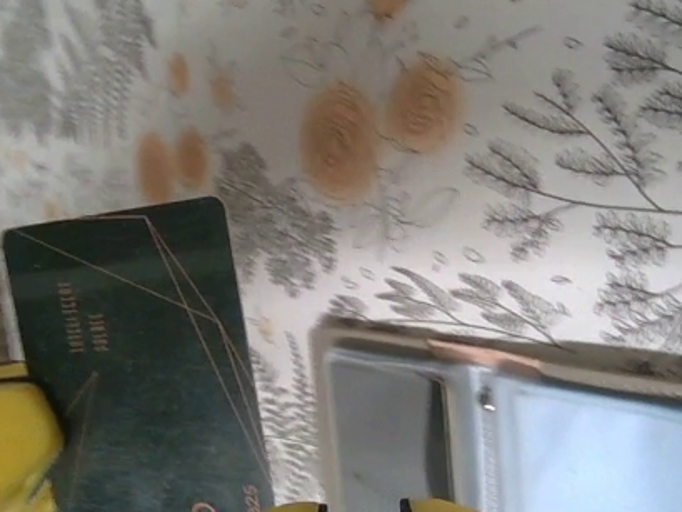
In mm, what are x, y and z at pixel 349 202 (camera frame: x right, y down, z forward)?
(3, -19, 233)

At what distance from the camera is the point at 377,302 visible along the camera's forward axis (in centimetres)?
22.9

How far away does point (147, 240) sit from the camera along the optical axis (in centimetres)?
12.3

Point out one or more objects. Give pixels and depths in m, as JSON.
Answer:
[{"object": "card holder", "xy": [569, 466], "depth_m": 0.167}, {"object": "black credit card", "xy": [144, 357], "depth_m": 0.127}]

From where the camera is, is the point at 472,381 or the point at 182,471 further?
the point at 472,381

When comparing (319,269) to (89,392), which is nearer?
(89,392)

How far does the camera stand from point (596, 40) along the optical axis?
0.519 ft

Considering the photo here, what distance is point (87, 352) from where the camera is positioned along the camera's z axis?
0.428 ft

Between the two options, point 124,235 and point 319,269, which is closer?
point 124,235

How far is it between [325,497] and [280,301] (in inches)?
3.23

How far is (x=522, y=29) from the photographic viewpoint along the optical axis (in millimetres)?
173

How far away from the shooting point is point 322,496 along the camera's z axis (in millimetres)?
270

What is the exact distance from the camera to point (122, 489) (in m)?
0.133

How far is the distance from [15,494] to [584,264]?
0.143 m

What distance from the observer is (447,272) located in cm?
20.3

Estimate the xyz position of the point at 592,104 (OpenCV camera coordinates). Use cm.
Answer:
(6.2, -3.8, 16.1)

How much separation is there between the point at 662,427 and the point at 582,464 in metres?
0.026
